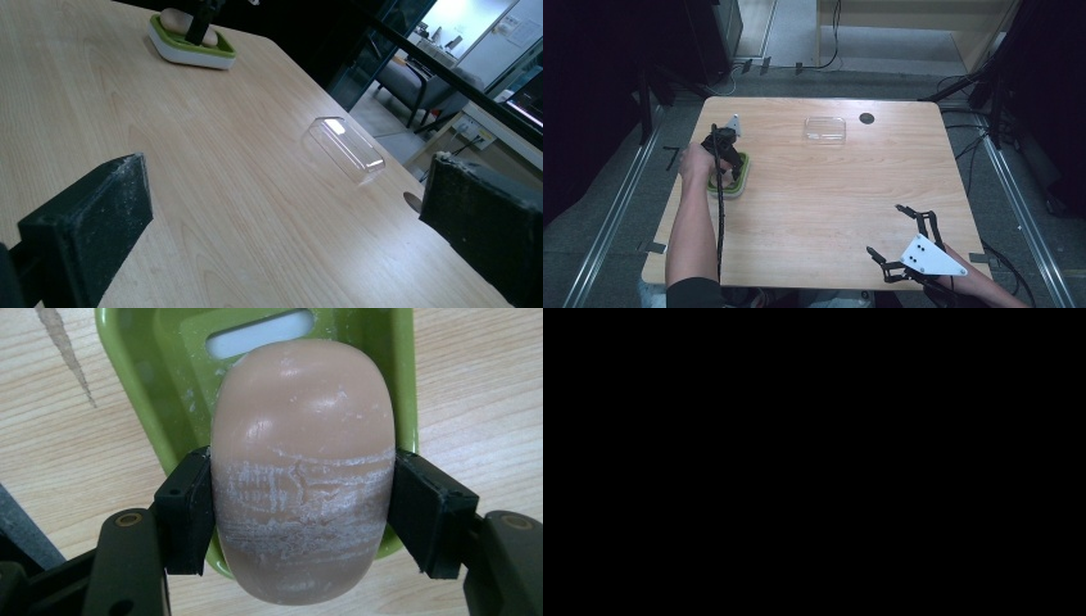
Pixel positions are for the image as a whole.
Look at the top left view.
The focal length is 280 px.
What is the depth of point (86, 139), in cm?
26.0
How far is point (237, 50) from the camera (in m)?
0.595
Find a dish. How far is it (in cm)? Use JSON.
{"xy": [192, 45], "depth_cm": 42.9}
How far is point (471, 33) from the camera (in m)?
3.272
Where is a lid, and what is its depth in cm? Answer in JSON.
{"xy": [346, 150], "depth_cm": 44.2}
